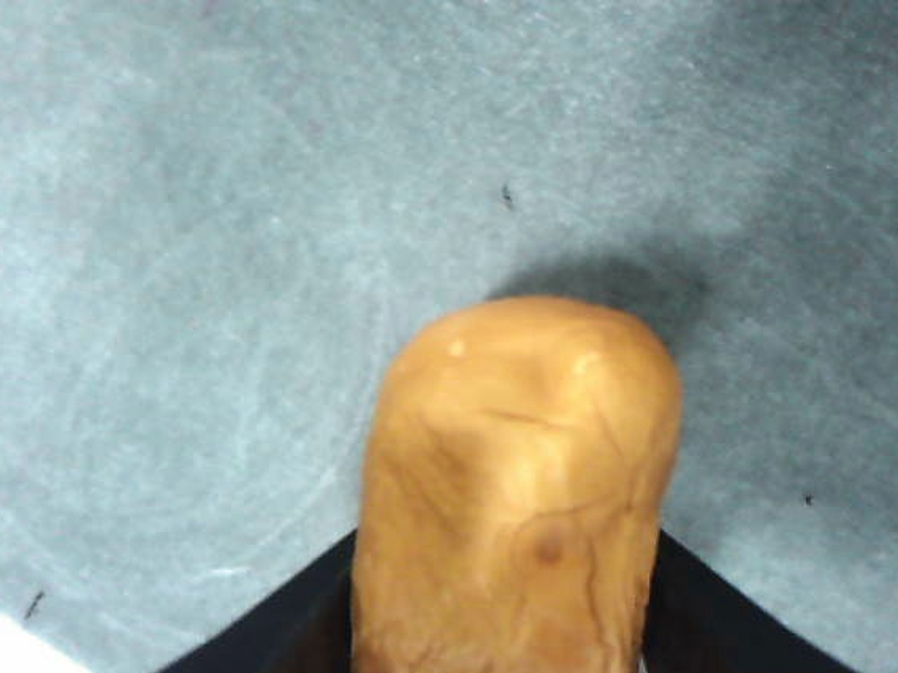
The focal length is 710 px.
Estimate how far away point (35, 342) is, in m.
0.154
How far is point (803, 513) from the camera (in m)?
0.134
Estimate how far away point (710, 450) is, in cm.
13.5
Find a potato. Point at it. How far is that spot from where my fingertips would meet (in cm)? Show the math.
Where the fingertips would meet: pixel (503, 549), depth ≈ 12.3 cm
Potato: pixel (517, 477), depth ≈ 8.9 cm
Ahead = object depth - fingertip depth = 8.9 - 12.3 = -3.4 cm
Right of the fingertips ≈ 0.1 cm
Down from the fingertips ≈ -1.7 cm
Total distance = √(ahead² + right² + down²) = √((-3.4)² + 0.1² + (-1.7)²) = 3.8 cm
